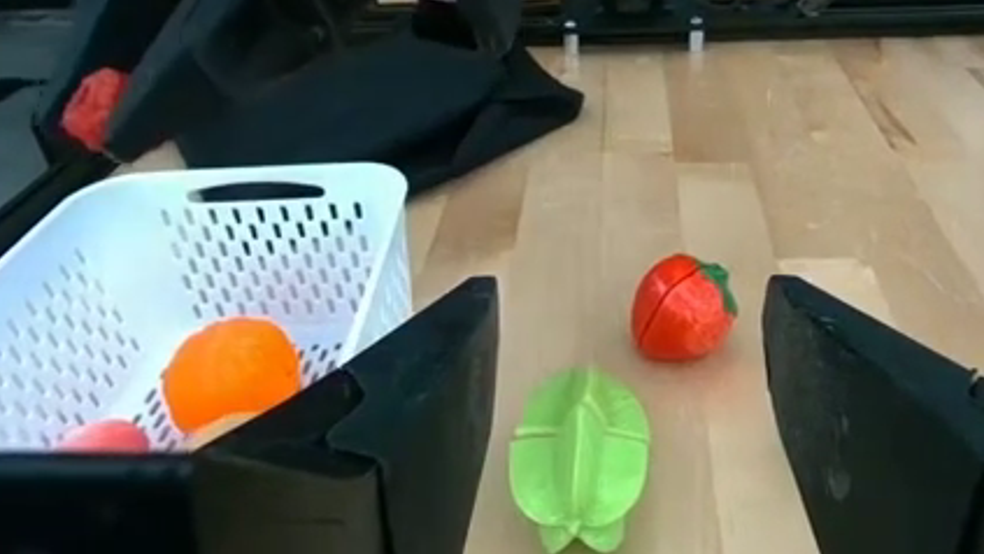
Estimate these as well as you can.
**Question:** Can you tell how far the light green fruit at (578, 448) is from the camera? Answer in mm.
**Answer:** The distance from the camera to the light green fruit at (578, 448) is 253 mm.

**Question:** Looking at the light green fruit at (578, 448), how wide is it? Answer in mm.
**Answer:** The light green fruit at (578, 448) is roughly 47 mm across.

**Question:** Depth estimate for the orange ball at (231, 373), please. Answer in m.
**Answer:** The camera is separated from the orange ball at (231, 373) by 0.29 m.

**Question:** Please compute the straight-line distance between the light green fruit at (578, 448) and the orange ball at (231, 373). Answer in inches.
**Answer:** The light green fruit at (578, 448) and the orange ball at (231, 373) sit about 6 in from each other.

